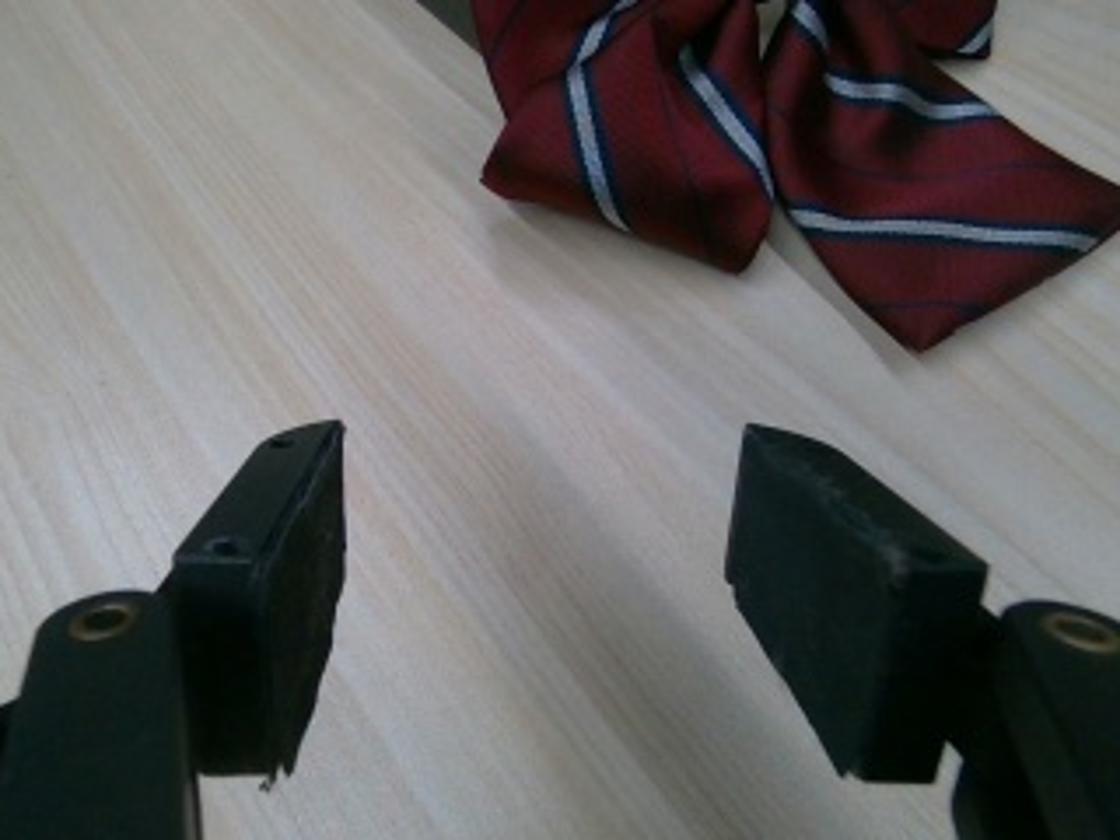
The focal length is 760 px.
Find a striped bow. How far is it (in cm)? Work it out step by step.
Location: (670, 131)
Edges: (484, 175), (1097, 175)
Span in pixels = 1097 - 484 = 613 px
True span: about 13.5 cm
Distance from the camera = focal length * true span / span in pixels = 760 * 13.5 / 613 = 16.7 cm
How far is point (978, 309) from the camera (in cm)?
15.9
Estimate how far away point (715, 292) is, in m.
0.177
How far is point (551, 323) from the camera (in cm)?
18.1
